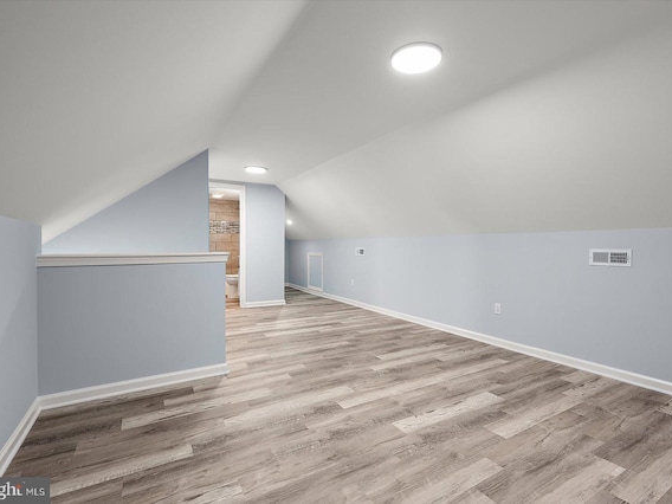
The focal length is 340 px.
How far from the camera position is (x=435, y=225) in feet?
14.4

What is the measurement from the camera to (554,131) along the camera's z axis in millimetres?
2440

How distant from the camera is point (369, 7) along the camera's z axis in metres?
1.63

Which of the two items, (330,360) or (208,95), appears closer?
(208,95)

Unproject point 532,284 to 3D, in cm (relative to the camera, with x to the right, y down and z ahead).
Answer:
(202, 33, 345)

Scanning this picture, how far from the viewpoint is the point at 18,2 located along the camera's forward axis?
670 mm

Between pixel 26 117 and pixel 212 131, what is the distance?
2358 mm

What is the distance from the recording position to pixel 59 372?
8.18ft

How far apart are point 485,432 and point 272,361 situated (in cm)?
200

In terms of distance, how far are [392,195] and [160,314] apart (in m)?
2.96

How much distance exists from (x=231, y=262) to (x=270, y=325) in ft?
14.3

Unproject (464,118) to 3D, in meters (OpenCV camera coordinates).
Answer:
(1.06, -1.10, 2.80)

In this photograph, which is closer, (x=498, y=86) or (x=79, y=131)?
(x=79, y=131)

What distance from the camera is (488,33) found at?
5.83 feet

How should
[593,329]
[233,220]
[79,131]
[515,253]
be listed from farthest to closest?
[233,220] → [515,253] → [593,329] → [79,131]

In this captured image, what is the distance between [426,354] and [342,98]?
2541 mm

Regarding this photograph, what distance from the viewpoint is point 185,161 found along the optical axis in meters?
4.02

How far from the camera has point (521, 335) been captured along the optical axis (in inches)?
140

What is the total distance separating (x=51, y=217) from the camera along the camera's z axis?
8.20 ft

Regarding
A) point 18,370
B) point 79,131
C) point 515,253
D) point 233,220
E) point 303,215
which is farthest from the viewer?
point 233,220

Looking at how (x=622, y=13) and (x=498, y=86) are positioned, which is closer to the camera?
(x=622, y=13)

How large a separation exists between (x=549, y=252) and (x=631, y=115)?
1.54 m

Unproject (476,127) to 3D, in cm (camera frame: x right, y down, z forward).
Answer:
(116, -103, 281)
